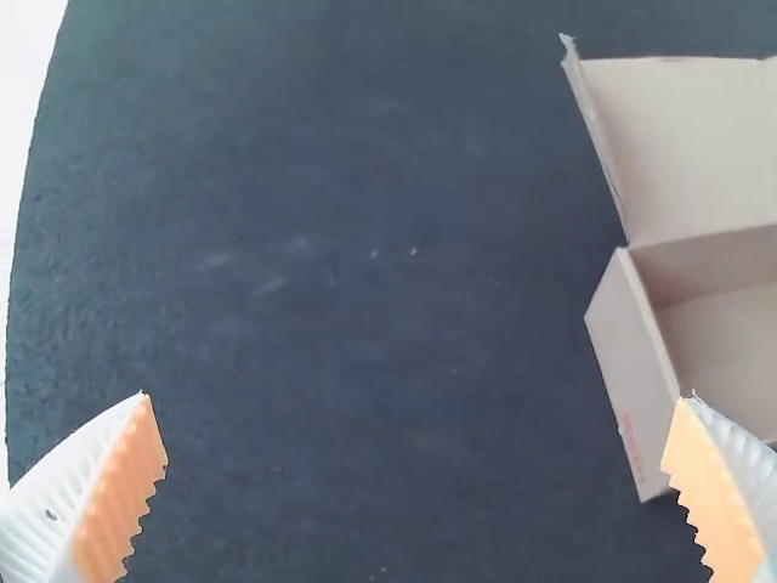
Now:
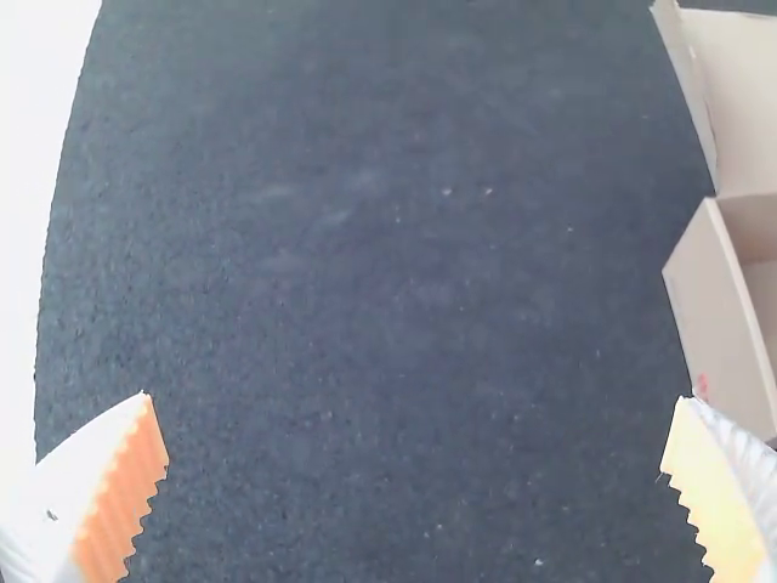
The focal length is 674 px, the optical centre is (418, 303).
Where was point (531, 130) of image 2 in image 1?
[455, 190]
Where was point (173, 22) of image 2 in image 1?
[115, 92]
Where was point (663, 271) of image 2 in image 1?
[585, 318]
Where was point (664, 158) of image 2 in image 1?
[585, 208]
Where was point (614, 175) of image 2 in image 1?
[537, 228]
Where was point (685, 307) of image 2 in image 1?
[607, 351]
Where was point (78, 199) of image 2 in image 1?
[34, 270]
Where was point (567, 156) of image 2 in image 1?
[490, 212]
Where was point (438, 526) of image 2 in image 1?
[383, 569]
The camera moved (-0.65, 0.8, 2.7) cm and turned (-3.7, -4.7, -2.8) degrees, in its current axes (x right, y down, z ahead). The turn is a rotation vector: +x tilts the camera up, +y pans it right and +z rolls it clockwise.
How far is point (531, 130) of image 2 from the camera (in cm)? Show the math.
Same point in image 1: (455, 190)
Lens distortion: too large to triangulate
Depth ~ 43.2 cm
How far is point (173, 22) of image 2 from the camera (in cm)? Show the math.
Same point in image 1: (115, 92)
Lens distortion: too large to triangulate
Depth ~ 49.7 cm
